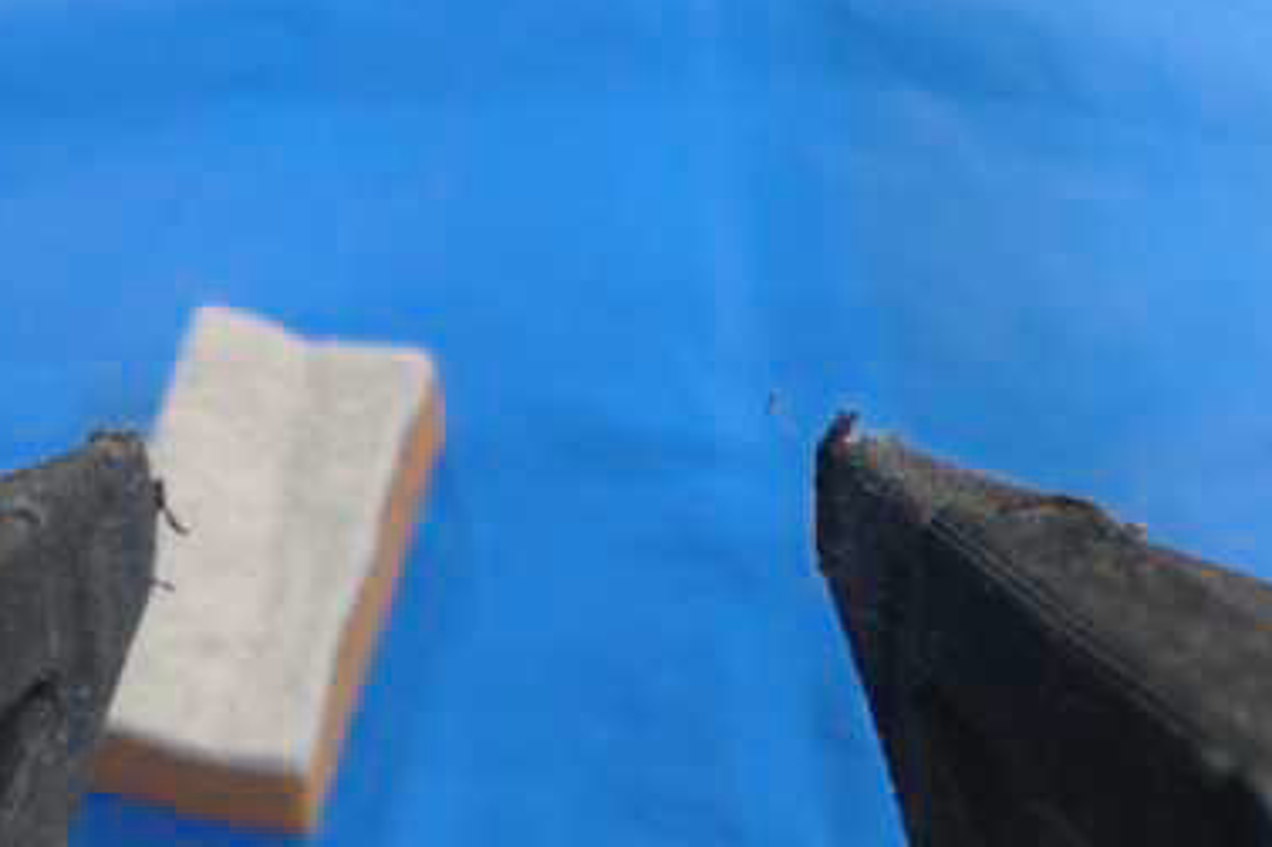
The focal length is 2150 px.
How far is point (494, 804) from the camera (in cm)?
42.6
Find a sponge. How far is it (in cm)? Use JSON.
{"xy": [264, 561], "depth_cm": 42.2}
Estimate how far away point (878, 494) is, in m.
0.146
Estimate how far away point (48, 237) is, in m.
0.517
